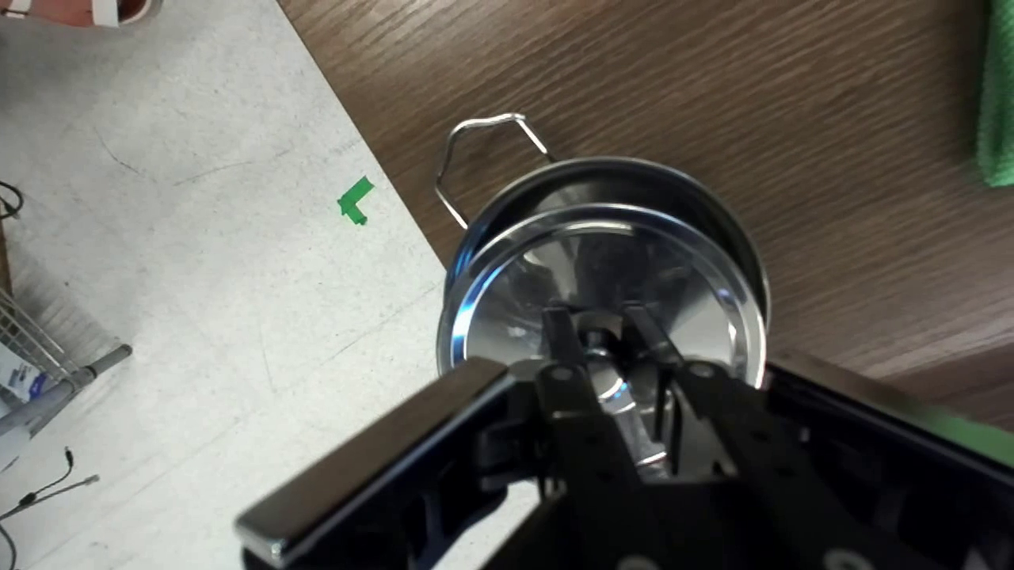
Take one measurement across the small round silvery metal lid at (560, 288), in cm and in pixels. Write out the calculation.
Physical span ≈ 8.9 cm
Endpoints: (454, 284), (754, 297)
Apparent span = √((754 - 454)² + (297 - 284)²) = 300 px
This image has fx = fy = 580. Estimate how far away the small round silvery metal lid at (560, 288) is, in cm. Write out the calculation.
Distance = focal length × physical span / apparent span = 580 × 8.9 / 300 = 17.2 cm
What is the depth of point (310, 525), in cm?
8.4
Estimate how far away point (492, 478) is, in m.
0.120
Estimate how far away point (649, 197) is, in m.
0.173
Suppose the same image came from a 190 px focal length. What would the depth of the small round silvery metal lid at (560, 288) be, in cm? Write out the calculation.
Distance = focal length × physical span / apparent span = 190 × 8.9 / 300 = 5.6 cm
